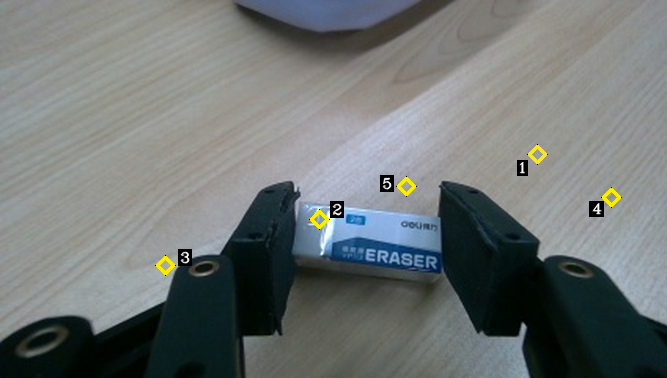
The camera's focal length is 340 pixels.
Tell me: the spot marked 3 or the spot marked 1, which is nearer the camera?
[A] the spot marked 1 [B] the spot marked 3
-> B
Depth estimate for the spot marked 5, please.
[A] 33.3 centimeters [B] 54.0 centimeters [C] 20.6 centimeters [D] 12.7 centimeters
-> D
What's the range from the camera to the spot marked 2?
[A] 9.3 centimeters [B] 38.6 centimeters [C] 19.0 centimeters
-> A
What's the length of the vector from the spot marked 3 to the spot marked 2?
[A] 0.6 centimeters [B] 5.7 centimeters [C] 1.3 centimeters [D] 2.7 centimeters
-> B
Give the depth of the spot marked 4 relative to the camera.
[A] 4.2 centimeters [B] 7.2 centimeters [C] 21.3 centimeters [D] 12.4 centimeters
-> D
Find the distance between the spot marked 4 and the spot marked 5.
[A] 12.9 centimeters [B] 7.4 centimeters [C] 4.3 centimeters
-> B
